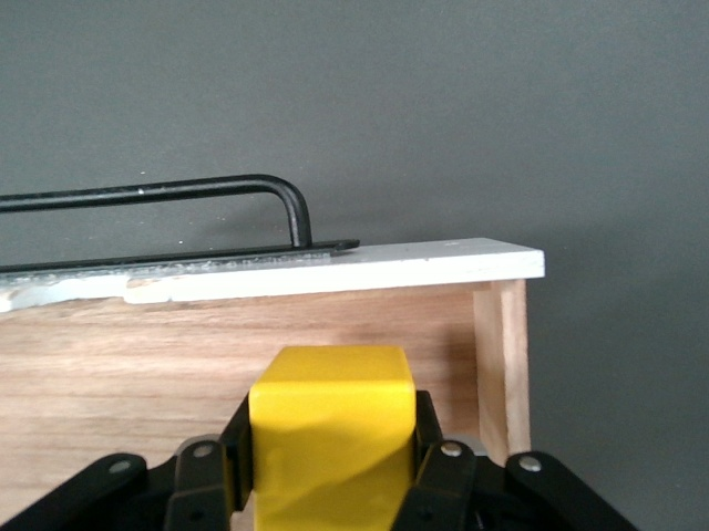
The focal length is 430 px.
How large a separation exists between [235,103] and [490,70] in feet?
0.606

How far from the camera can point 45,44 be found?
30.8 cm

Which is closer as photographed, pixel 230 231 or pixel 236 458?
pixel 236 458

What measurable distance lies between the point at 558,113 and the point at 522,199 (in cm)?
6.6

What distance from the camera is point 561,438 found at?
34.1cm

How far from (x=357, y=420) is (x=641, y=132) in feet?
1.012

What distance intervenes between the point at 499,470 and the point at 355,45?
288 mm

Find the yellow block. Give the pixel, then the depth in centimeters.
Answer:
(332, 426), 12.4 centimeters

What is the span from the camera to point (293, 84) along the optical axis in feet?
1.013

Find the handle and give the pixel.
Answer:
(167, 190)

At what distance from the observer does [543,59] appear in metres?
0.301

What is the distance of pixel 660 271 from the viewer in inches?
12.57

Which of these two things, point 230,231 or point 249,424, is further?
point 230,231

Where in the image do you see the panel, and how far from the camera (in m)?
[332, 274], 0.140 m

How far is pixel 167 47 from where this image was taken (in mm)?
307

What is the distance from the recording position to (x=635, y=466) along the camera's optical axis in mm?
342

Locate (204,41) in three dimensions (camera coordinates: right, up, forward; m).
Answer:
(-0.110, 0.162, 0.305)

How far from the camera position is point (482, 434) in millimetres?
201

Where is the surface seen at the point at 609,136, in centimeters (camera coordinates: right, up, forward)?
(18.2, 9.4, 30.7)

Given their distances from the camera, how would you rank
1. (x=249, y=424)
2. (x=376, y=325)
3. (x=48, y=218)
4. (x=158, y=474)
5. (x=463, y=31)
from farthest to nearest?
1. (x=48, y=218)
2. (x=463, y=31)
3. (x=376, y=325)
4. (x=249, y=424)
5. (x=158, y=474)
